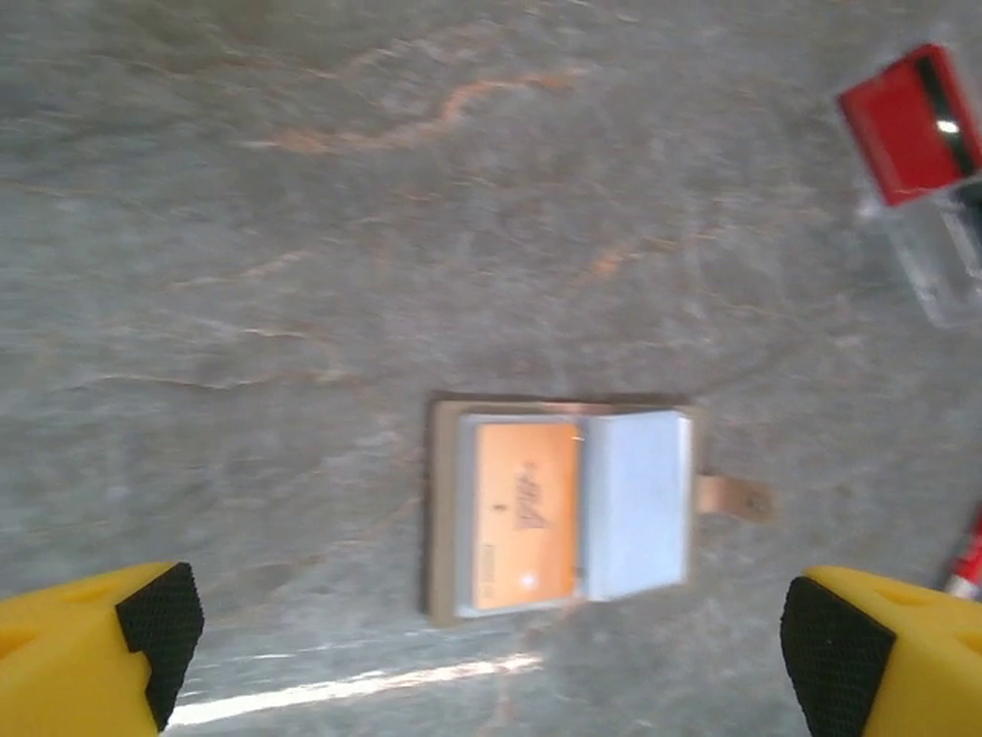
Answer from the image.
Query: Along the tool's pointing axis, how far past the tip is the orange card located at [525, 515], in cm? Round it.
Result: Projected onto the approach axis, the distance from the fingertips to the orange card located at [525, 515] comes to 16 cm.
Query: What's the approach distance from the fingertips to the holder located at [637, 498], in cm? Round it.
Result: The along-axis distance from the fingertips to the holder located at [637, 498] works out to 19 cm.
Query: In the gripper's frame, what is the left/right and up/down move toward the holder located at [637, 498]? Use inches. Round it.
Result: In the end effector's frame, pointing the fingers straight at the holder located at [637, 498] calls for a shift of 3 in right and 5 in down.
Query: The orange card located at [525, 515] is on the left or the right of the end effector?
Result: Measured against the claw, the orange card located at [525, 515] lies right.
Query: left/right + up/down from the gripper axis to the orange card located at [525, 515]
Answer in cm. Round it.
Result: The in-plane displacement from the gripper axis to the orange card located at [525, 515] amounts to 2 cm right and 12 cm down.
